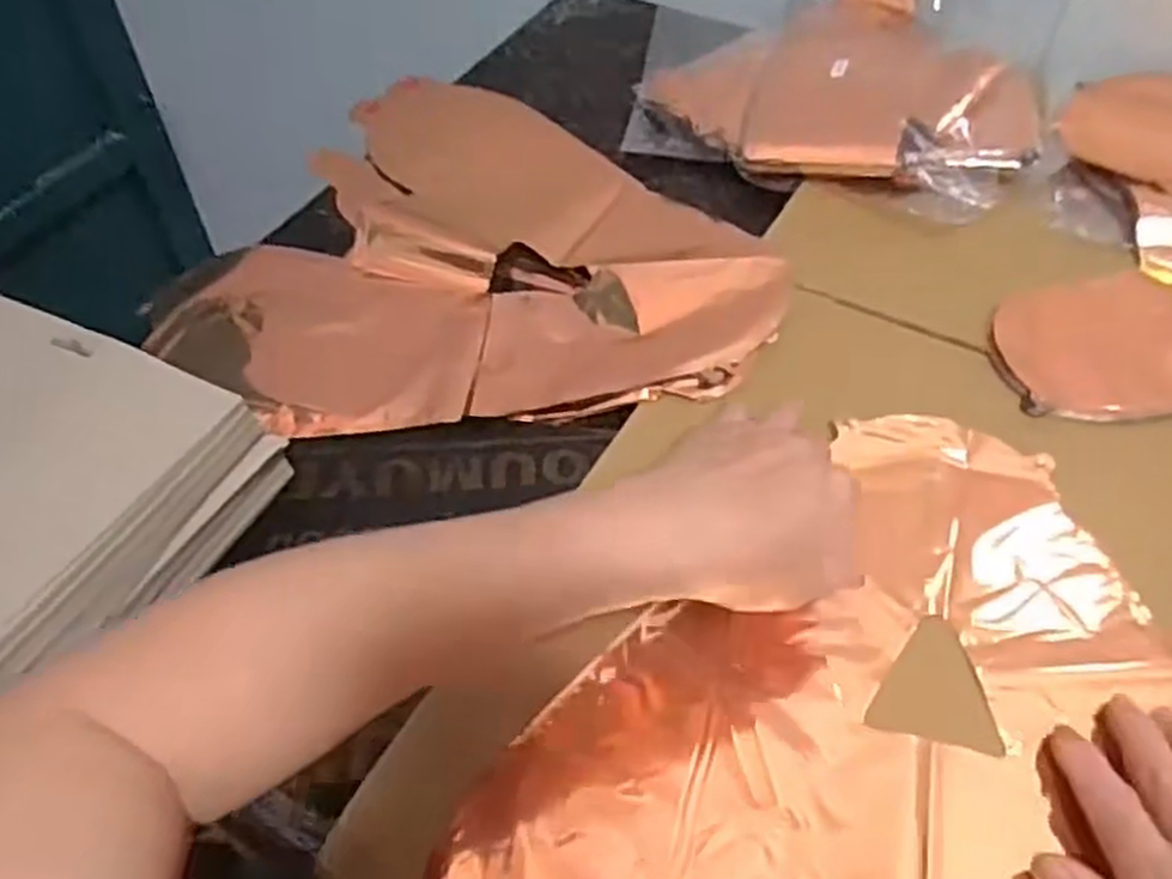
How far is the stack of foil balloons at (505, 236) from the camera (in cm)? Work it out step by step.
Endpoints: (161, 306), (787, 306)
Real size: about 43.1 cm
Apparent size = 787 - 161 = 626 px
Focal length: about 890 px
Distance from the camera = focal length * real size / apparent size = 890 * 43.1 / 626 = 61.3 cm
